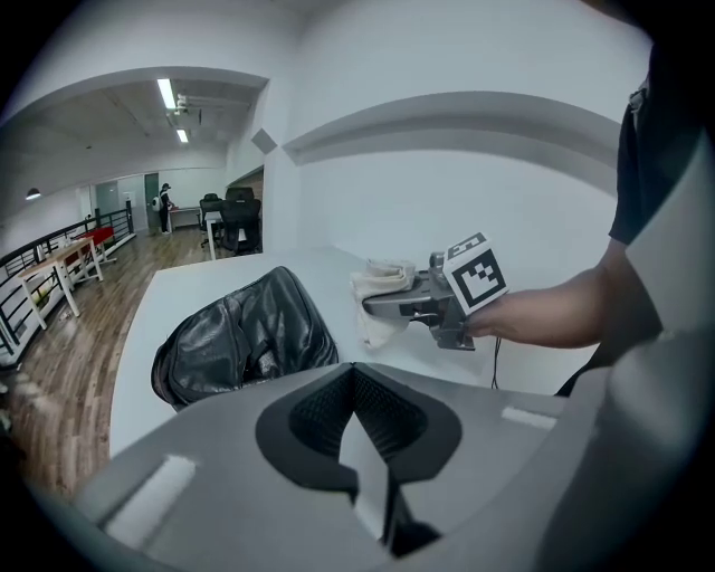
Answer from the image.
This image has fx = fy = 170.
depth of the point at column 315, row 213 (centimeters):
120.6
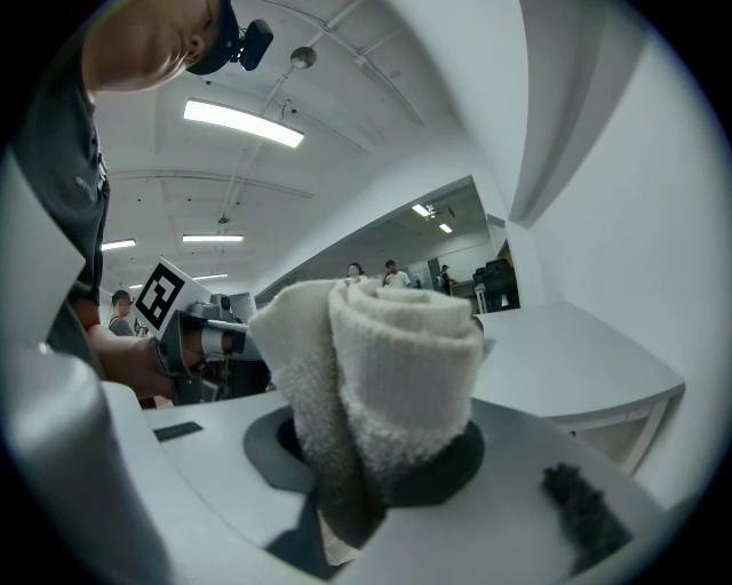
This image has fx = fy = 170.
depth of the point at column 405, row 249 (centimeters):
613.7
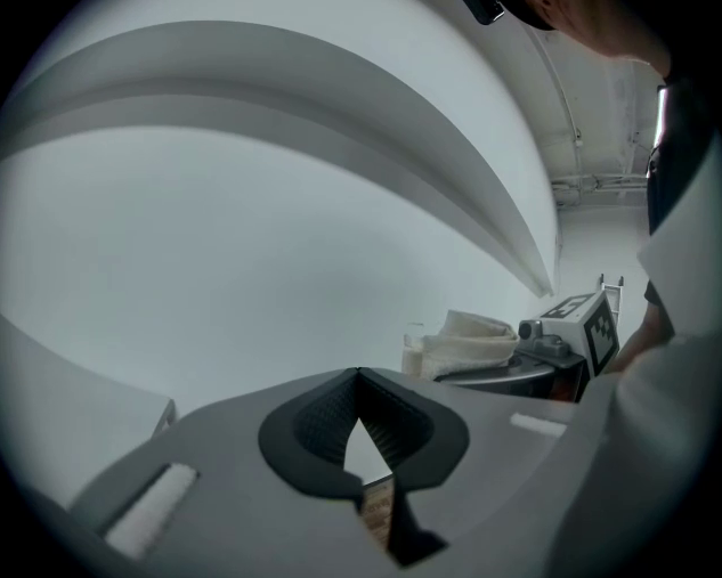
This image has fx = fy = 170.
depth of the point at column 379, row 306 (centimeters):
44.0
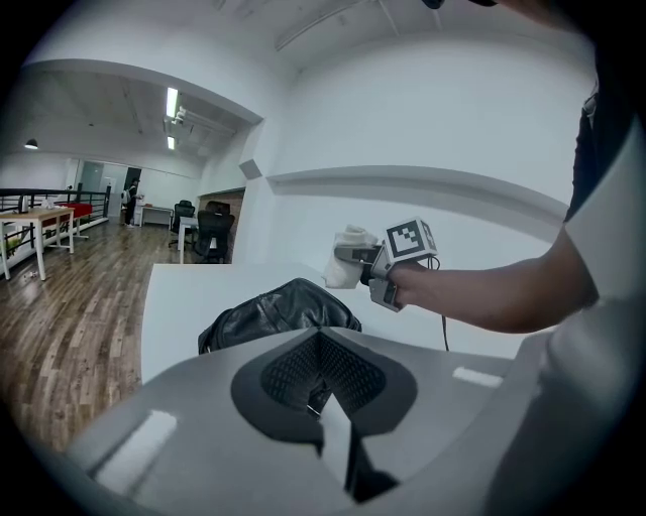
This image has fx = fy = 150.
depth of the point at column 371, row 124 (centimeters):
74.3
